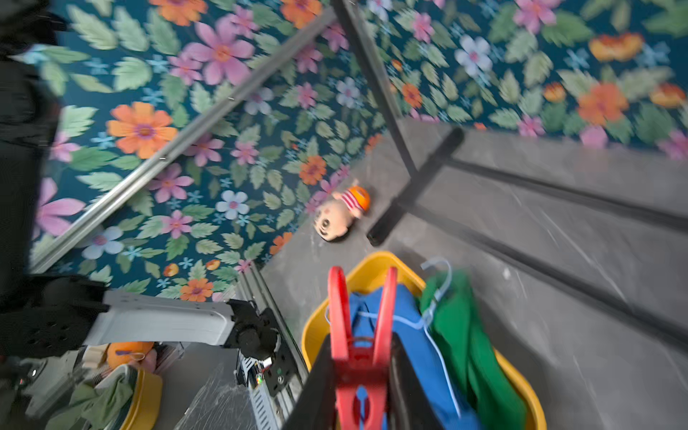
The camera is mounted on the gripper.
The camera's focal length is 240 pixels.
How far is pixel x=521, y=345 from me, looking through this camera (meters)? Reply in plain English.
Looking through the camera, pixel x=521, y=345 is about 0.364m away.
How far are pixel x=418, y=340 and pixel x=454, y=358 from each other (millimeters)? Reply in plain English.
The vector from pixel x=418, y=340 to pixel x=454, y=358 has a length of 47mm.
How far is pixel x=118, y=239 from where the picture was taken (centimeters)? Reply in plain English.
The depth of pixel x=118, y=239 is 60.9cm.
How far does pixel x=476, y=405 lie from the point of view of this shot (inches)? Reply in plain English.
From the lens, pixel x=476, y=405 is about 11.6in away.
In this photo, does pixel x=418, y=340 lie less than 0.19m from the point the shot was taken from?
No.
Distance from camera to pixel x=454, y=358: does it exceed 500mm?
No.
